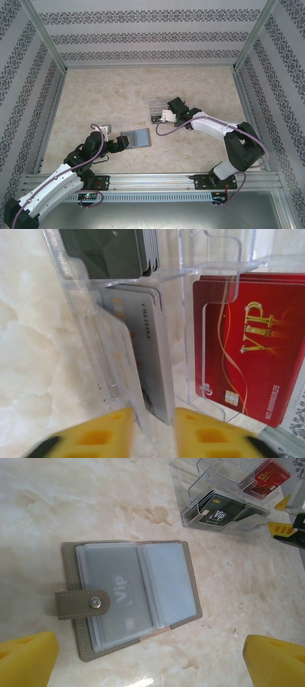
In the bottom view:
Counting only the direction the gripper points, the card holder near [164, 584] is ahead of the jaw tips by 11.9 centimeters.
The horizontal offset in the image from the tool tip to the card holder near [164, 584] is 1.6 centimeters to the right.
